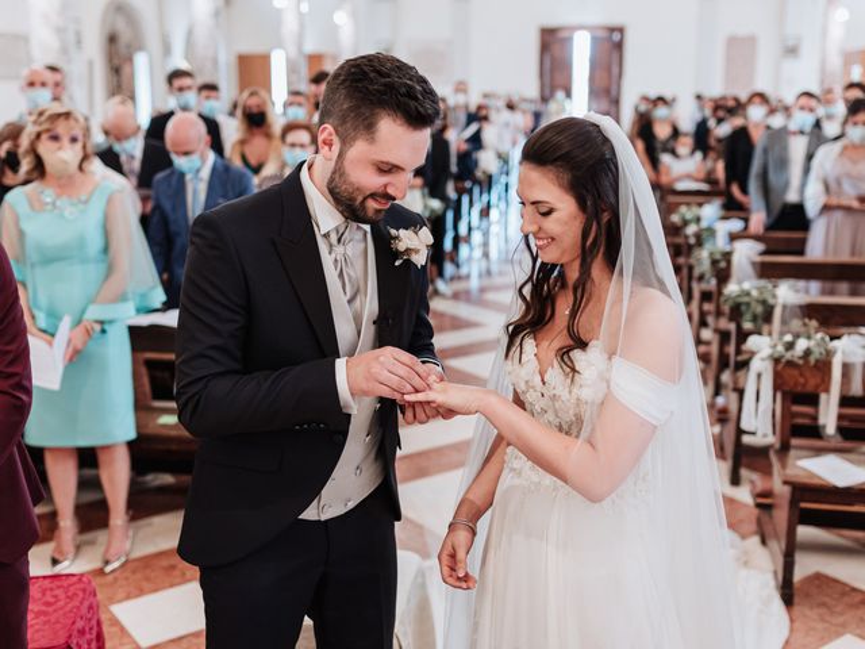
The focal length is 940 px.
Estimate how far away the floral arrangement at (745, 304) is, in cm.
448.0
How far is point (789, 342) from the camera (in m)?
3.766
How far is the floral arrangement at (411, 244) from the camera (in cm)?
194.9
